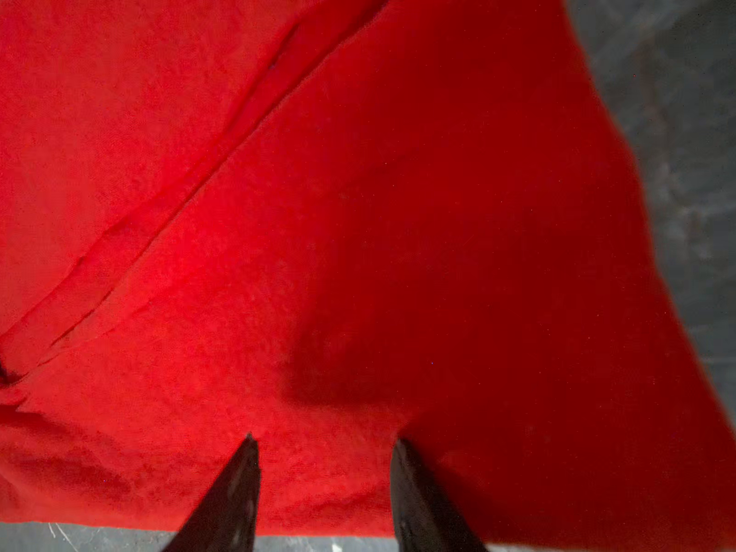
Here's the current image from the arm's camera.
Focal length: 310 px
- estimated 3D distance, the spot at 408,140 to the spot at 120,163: 4.3 inches
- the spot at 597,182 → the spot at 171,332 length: 5.7 inches
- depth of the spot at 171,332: 4.7 inches
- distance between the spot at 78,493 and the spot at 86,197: 6.5 inches
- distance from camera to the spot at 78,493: 6.3 inches
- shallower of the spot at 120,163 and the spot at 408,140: The spot at 408,140
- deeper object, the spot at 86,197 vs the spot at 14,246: The spot at 14,246
